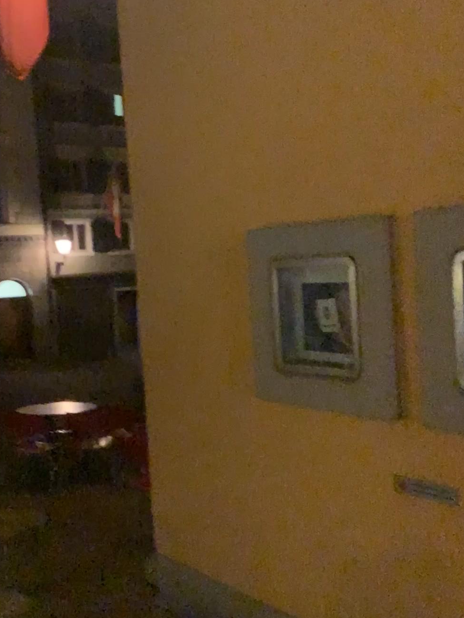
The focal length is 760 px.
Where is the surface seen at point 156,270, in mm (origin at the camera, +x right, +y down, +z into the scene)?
(-372, -189, 3704)

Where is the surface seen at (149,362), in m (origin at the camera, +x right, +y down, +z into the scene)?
(-0.42, 0.27, 3.83)

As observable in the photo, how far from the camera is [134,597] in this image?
4.06m

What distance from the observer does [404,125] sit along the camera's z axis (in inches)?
99.1

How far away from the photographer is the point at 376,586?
2.79 meters

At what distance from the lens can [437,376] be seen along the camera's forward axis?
96.7 inches

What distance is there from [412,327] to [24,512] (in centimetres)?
305

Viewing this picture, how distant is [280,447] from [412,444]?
0.68 meters

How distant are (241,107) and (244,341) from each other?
99cm

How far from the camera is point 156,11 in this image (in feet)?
11.6

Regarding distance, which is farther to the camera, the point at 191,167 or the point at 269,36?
the point at 191,167

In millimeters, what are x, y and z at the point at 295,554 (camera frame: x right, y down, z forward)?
(254, 998, 3122)

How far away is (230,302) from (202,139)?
0.74 m

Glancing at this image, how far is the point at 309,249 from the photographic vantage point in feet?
9.37

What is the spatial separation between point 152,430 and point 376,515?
1.44 m

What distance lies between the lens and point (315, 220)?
9.38 feet

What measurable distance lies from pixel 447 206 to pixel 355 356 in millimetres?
619

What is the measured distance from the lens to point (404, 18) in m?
2.48

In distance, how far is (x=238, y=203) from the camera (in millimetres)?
3210
